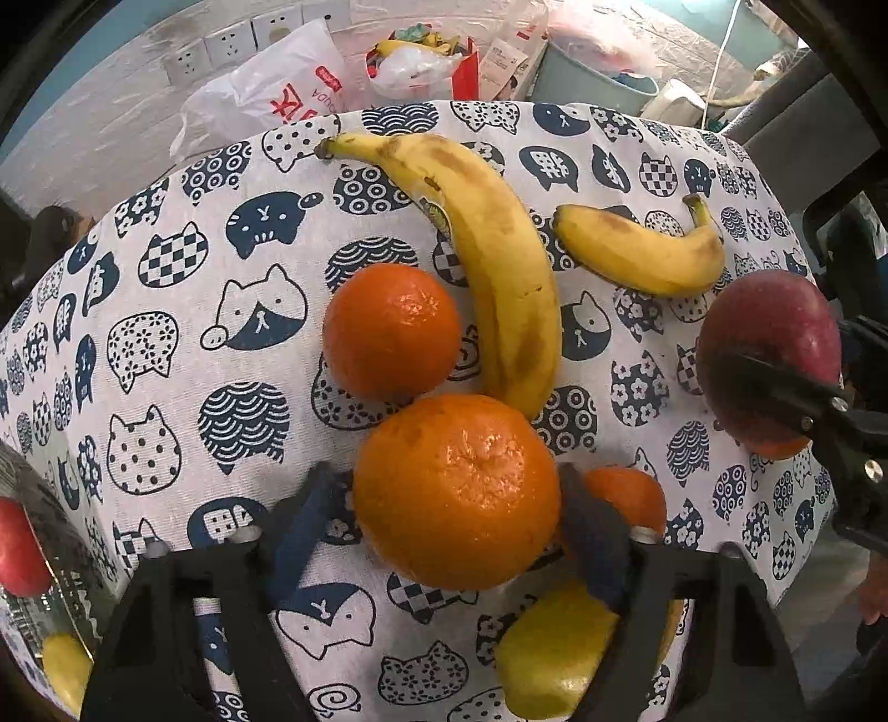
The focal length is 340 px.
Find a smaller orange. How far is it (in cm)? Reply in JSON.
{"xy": [392, 331], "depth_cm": 10.0}
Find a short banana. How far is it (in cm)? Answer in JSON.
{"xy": [639, 253], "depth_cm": 13.7}
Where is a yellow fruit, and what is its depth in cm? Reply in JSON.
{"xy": [550, 656], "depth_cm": 8.3}
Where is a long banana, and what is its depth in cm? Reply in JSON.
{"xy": [500, 267], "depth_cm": 12.1}
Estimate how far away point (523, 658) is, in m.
0.088
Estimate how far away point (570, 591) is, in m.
0.105
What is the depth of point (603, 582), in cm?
6.5
